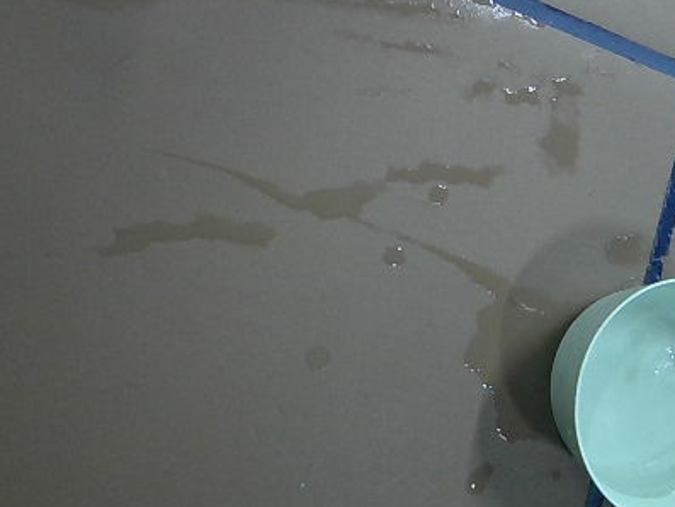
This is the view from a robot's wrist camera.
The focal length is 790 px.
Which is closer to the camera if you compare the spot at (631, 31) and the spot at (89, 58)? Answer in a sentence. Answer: Of the spot at (631, 31) and the spot at (89, 58), nearest the camera position is the spot at (89, 58).
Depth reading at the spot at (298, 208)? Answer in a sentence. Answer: Relative to the camera, the spot at (298, 208) sits at a depth of 14.5 in.
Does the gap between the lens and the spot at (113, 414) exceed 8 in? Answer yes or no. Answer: yes
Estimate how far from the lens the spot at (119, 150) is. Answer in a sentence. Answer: In this image, the depth of the spot at (119, 150) is roughly 13.7 in.
